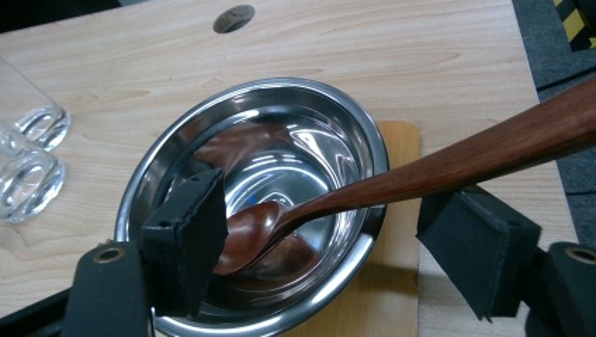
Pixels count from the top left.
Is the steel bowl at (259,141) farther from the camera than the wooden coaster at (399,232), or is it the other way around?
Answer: steel bowl
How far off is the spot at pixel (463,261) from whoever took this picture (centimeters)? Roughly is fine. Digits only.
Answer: 8
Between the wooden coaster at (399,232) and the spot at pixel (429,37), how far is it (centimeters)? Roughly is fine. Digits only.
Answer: 16
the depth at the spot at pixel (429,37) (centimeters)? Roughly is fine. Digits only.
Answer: 23
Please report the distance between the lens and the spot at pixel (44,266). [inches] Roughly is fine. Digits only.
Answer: 9
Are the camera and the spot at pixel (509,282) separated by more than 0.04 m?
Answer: Yes
